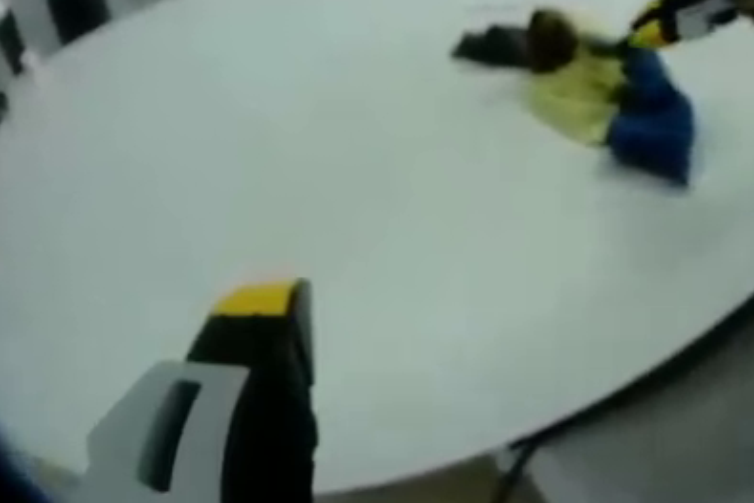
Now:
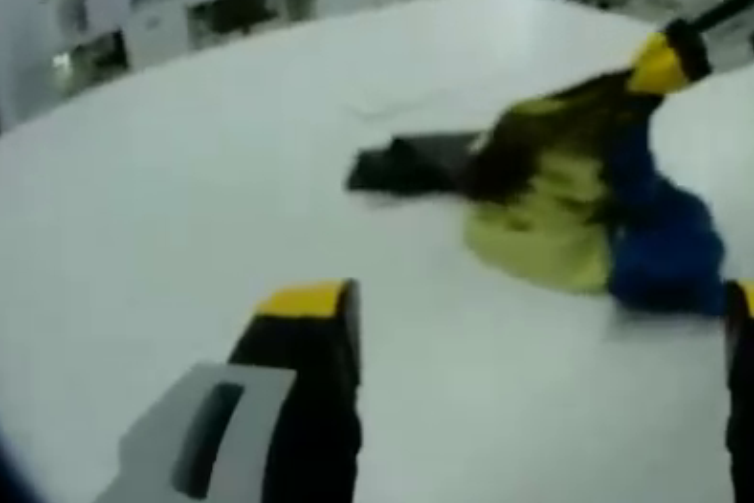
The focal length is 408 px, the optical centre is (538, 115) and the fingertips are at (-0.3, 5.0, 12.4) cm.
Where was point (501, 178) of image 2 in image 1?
[552, 60]
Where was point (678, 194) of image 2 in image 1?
[676, 94]
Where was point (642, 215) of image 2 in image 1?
[644, 103]
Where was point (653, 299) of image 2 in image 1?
[634, 157]
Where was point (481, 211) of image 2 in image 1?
[537, 82]
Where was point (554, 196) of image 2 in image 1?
[586, 78]
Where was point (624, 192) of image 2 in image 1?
[638, 84]
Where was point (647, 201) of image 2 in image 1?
[649, 94]
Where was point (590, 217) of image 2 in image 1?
[610, 96]
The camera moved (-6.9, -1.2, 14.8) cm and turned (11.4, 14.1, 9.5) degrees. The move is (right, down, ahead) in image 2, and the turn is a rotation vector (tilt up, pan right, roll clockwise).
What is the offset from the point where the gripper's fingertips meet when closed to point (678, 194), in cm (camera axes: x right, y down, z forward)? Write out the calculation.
Match in image 1: (676, 94)
Lens distortion: small
With the camera's turn undone = (676, 94) rotated by (-11.4, -14.1, -9.5) degrees = (573, 161)
Shift in x = 573 - 678 = -105 px
Pixels from centre = 573 - 538 = 35 px
Depth = (focal length * move right - pixels from centre * move ahead) / shift = (408 * (-6.9) - 35 * 14.8) / (-105) = (-2815.2 - 518) / (-105) = -3333.2 / (-105) = 31.7 cm
Right of the camera ≈ 11.5 cm
Down from the camera ≈ 6.5 cm
From the fingertips = (right, down, depth) - fingertips = (11.5, 6.5, 31.7) - (-0.3, 5.0, 12.4) = (11.8, 1.5, 19.3) cm
Between the fingers? no
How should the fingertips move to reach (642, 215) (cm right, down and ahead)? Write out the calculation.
Match in image 1: (644, 103)
Lens distortion: small
With the camera's turn undone = (644, 103) rotated by (-11.4, -14.1, -9.5) degrees = (545, 175)
Shift in x = 545 - 642 = -97 px
Pixels from centre = 545 - 538 = 7 px
Depth = (focal length * move right - pixels from centre * move ahead) / shift = (408 * (-6.9) - 7 * 14.8) / (-97) = (-2815.2 - 103.6) / (-97) = -2918.8 / (-97) = 30.1 cm
Right of the camera ≈ 8.0 cm
Down from the camera ≈ 7.7 cm
From the fingertips = (right, down, depth) - fingertips = (8.0, 7.7, 30.1) - (-0.3, 5.0, 12.4) = (8.3, 2.7, 17.7) cm
Between the fingers? no
